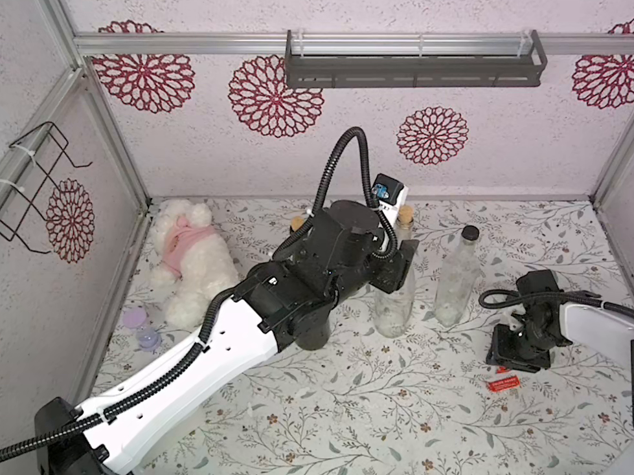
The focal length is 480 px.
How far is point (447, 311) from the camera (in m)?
1.04
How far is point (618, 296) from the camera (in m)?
1.06
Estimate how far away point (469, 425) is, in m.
0.88
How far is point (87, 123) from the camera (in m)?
1.04
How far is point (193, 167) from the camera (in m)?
1.21
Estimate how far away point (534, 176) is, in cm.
124.6
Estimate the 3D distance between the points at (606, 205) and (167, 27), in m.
1.12
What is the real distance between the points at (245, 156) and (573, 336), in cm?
83.3
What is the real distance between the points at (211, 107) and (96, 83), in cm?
23.4
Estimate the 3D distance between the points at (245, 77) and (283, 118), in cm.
12.5
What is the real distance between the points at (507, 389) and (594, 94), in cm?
66.8
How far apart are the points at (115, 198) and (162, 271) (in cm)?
26.6
